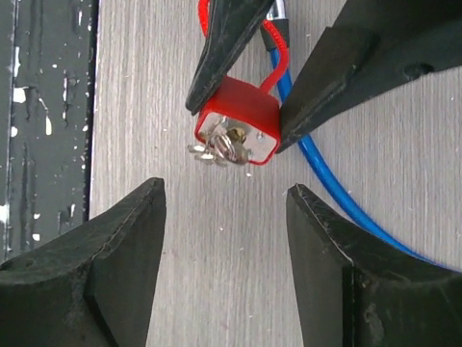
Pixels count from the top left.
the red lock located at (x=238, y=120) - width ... 3 cm
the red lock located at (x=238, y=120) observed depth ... 16 cm
